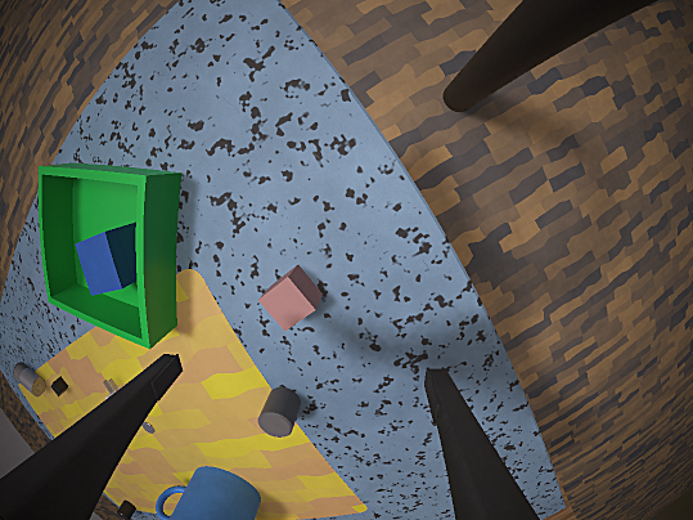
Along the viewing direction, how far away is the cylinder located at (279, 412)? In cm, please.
~21 centimetres.

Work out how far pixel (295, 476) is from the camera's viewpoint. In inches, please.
~11 inches.

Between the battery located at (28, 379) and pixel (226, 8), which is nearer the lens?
Pixel (226, 8).

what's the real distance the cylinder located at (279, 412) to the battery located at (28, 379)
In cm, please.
~44 centimetres.

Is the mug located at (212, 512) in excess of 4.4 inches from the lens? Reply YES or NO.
YES.

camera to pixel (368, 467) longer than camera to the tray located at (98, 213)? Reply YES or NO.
YES.

